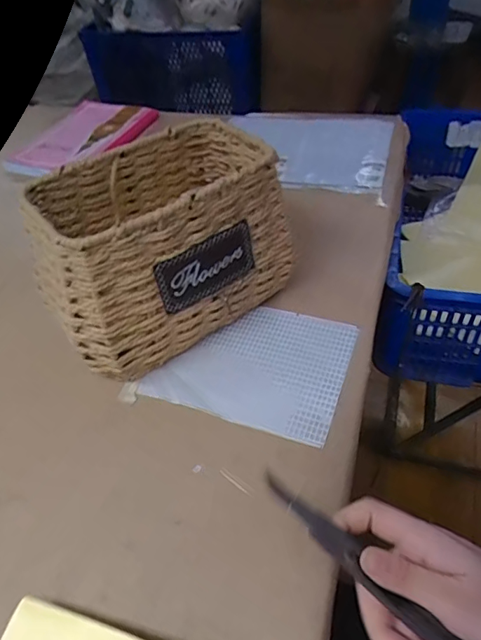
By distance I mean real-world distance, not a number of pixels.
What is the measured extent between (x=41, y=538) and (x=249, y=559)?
172mm

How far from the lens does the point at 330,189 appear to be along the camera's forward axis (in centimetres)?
72.0

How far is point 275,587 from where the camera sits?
14.41 inches

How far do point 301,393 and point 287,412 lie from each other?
2.6 centimetres

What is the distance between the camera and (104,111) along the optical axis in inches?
38.17

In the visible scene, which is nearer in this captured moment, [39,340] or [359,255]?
[39,340]

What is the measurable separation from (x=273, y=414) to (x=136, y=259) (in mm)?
192

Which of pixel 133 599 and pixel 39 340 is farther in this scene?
pixel 39 340

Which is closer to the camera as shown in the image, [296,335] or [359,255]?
[296,335]

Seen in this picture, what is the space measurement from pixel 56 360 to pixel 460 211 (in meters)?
0.90

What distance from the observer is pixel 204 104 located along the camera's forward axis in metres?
2.08

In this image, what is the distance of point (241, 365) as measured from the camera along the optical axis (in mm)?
517

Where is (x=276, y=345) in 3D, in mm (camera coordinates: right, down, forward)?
(39, 27, 534)

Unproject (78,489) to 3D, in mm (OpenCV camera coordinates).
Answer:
(-140, 147, 433)

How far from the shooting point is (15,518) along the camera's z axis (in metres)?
0.42

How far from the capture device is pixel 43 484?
43.9cm

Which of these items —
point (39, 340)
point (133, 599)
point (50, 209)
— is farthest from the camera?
point (39, 340)

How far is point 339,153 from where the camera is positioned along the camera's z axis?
80.9cm

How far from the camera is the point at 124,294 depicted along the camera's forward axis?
17.17 inches

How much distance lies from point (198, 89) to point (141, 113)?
4.058 feet

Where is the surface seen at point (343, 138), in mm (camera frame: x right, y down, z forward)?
(170, -301, 823)

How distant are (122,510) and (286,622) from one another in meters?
0.16

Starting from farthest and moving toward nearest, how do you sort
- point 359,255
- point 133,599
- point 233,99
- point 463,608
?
point 233,99 → point 359,255 → point 133,599 → point 463,608
